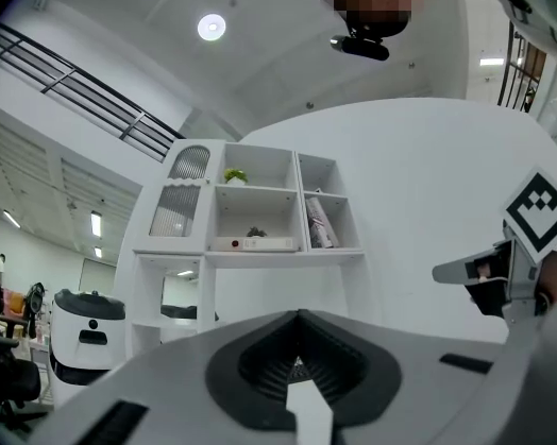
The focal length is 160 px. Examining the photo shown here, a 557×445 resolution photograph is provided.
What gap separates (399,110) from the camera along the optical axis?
105.5cm

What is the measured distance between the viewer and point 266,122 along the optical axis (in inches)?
158.48

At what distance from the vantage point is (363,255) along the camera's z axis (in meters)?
0.656

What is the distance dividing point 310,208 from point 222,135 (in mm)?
3695

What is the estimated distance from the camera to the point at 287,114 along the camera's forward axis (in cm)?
382.7

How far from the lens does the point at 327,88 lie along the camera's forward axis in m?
3.251

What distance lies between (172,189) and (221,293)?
1.098m

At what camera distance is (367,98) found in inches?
132.30

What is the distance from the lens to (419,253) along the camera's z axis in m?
0.673

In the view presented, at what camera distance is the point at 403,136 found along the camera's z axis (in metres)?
0.958

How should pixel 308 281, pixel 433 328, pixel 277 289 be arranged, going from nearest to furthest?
pixel 433 328
pixel 308 281
pixel 277 289

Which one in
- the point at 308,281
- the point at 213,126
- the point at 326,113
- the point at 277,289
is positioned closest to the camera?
the point at 308,281

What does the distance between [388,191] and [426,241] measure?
39.7 cm

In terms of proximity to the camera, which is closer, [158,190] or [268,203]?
[158,190]

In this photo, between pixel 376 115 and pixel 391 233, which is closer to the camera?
pixel 391 233

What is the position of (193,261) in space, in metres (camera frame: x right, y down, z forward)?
(-0.309, 0.138, 0.543)

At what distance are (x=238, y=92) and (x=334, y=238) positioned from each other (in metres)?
4.341

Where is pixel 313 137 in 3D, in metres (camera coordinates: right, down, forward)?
(0.331, -0.862, 1.495)

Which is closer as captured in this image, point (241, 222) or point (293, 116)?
point (241, 222)

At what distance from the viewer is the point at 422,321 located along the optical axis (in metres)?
0.534

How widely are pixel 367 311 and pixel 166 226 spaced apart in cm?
89.7

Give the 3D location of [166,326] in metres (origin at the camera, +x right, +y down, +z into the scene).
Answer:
(-0.371, 0.325, 0.405)

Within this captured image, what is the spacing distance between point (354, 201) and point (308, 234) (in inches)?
22.41
